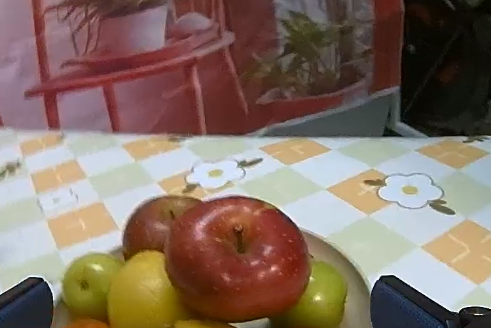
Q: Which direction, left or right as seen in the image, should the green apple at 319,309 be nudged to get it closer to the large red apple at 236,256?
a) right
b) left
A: b) left
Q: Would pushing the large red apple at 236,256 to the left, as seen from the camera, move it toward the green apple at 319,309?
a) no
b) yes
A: a) no
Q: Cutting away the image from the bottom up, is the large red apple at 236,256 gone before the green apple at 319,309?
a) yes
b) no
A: b) no
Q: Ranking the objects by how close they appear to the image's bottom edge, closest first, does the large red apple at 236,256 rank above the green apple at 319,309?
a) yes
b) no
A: b) no
